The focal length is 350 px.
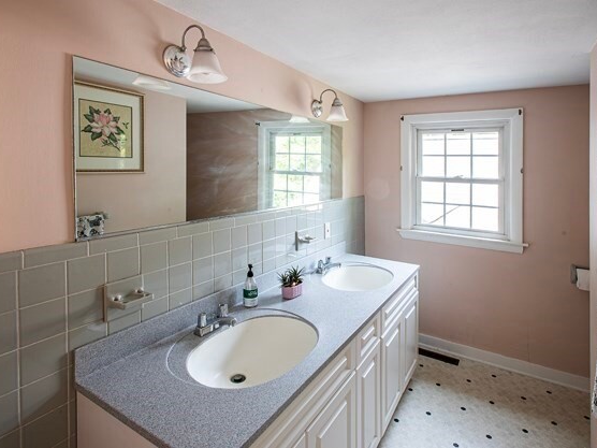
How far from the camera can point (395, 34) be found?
5.22 ft

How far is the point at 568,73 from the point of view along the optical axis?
212cm

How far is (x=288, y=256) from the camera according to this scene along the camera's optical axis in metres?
2.14

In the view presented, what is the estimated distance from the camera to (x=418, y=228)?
306 centimetres

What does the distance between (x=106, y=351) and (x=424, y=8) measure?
5.56 feet

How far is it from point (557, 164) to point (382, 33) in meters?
1.72

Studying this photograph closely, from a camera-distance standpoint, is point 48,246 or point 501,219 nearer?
point 48,246

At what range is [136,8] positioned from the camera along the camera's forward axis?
1.24 metres

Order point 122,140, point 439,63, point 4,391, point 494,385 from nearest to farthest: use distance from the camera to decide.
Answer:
point 4,391 < point 122,140 < point 439,63 < point 494,385

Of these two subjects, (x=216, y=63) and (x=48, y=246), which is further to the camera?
(x=216, y=63)

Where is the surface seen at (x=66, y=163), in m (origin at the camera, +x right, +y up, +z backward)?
(-0.72, 0.19, -1.10)

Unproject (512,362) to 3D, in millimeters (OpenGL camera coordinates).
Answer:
(1653, -1069, -2688)

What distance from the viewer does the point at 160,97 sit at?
1.38 meters

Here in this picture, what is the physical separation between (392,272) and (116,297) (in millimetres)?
1689

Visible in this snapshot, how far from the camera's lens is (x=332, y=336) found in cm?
142

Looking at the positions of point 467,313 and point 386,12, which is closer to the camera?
point 386,12

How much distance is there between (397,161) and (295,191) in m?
1.21

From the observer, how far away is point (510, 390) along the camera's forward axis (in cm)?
245

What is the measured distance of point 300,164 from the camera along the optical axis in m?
2.31

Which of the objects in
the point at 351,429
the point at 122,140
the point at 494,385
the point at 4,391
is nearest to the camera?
the point at 4,391

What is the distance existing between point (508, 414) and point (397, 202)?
170 cm

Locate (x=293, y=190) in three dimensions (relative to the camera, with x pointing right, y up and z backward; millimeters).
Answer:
(-31, 213, -2243)

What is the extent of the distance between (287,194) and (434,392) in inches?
67.3
